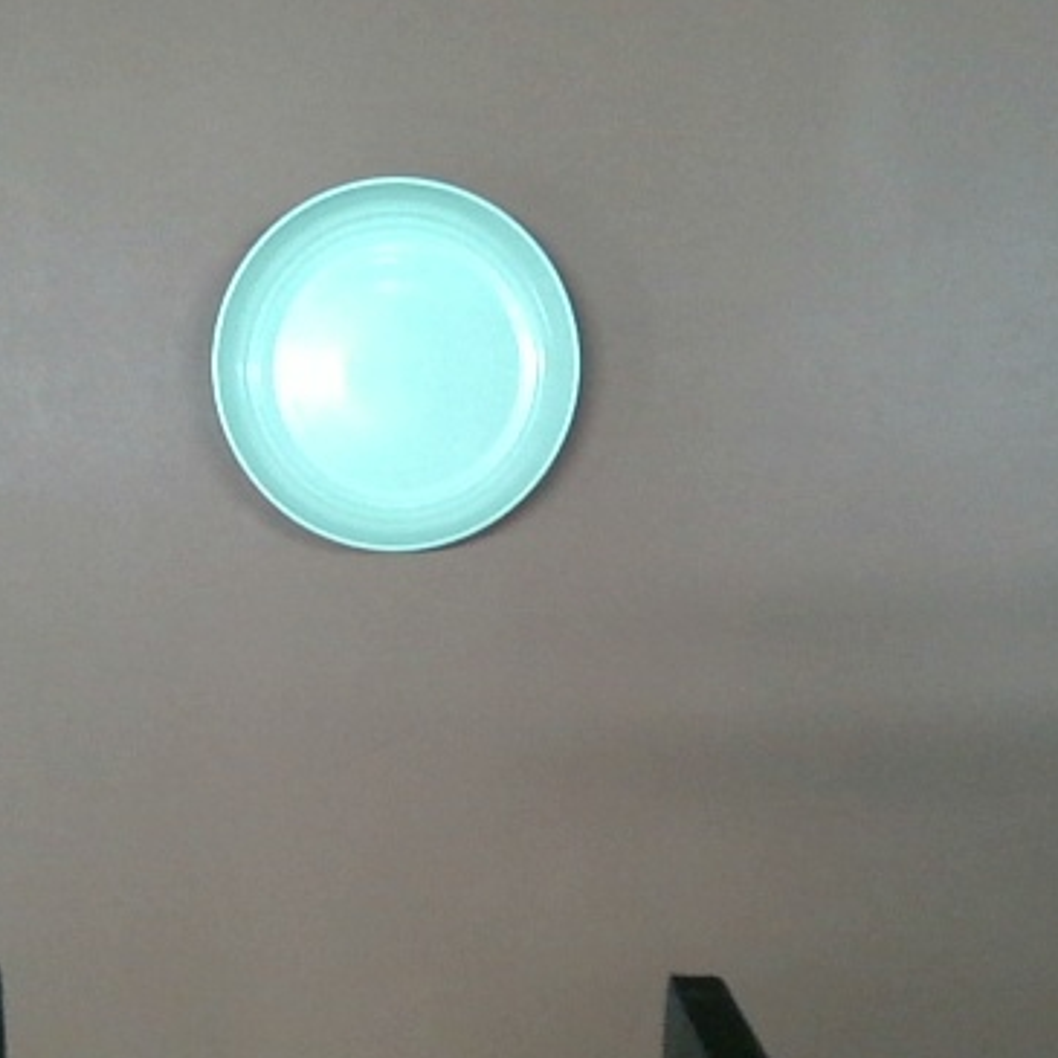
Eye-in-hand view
The real width of the mint plate at x=398, y=363 is roughly 20.2 cm.
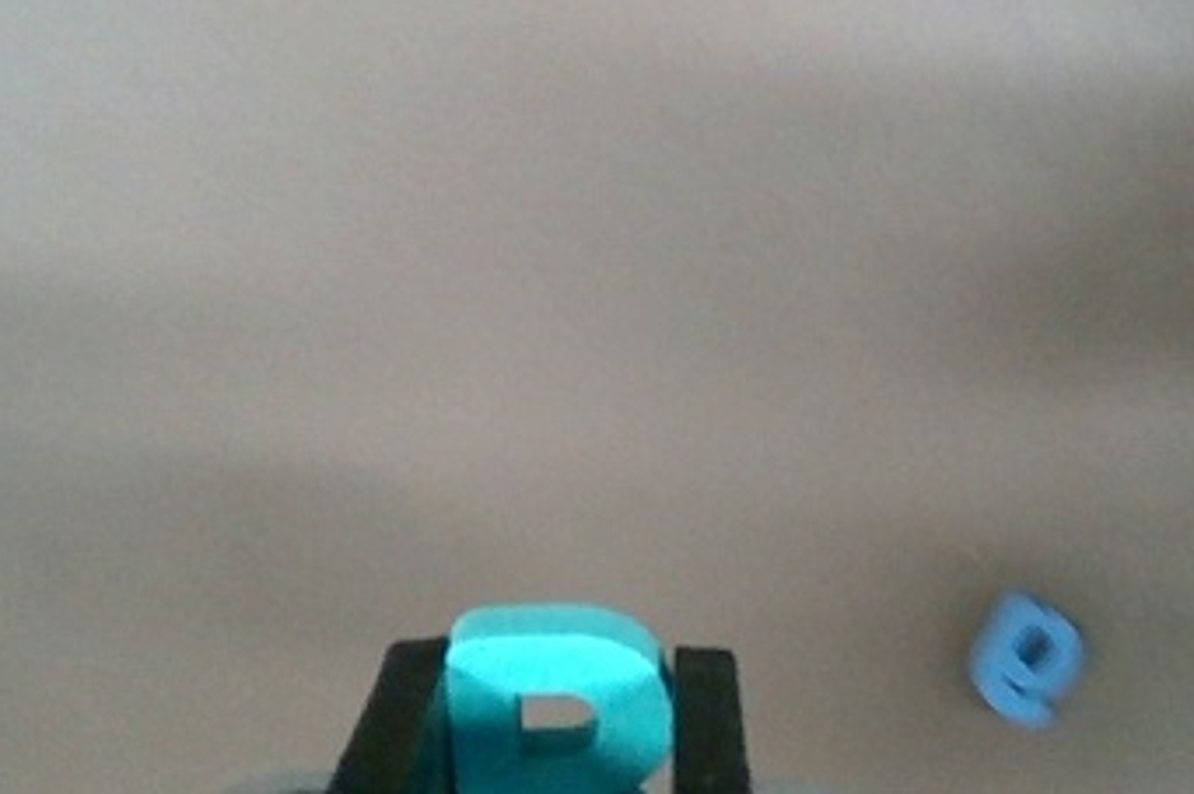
The real width of the blue letter at x=1024, y=662 is roughly 3.0 cm.
